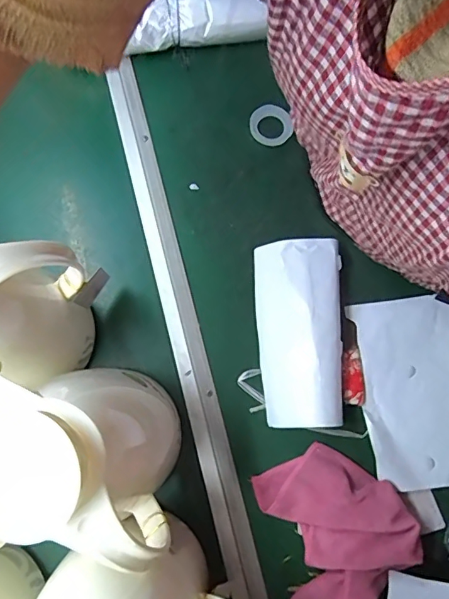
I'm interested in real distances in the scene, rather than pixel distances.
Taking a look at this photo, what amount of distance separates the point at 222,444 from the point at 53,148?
0.45 m

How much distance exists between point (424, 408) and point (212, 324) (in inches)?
11.14

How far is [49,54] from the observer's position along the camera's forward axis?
29.9 centimetres

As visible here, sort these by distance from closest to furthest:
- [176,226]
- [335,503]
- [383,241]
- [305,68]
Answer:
[305,68] < [383,241] < [335,503] < [176,226]

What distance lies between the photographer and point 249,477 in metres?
0.55

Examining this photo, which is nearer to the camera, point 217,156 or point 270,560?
point 270,560

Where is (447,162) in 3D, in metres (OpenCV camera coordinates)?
(0.132, -0.081, 0.270)

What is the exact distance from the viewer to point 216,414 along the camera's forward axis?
568mm

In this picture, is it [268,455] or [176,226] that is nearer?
[268,455]

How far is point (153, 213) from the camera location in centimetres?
61.3

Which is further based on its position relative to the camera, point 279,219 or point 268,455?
point 279,219

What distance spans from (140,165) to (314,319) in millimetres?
317

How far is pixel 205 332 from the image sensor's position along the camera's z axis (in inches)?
23.18

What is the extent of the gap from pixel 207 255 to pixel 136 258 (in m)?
0.10

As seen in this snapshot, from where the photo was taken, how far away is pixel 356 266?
0.60 meters

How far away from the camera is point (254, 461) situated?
21.99 inches

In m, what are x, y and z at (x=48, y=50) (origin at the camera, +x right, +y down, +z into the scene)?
(-0.114, -0.162, 0.296)

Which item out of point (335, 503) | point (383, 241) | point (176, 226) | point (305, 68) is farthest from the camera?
point (176, 226)

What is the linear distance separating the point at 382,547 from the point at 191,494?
0.22 metres

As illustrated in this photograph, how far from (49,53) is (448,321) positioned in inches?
20.34

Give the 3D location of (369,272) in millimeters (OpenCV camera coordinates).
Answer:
(192, -35, 602)

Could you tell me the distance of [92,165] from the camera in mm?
638

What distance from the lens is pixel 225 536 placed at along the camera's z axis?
54.5cm
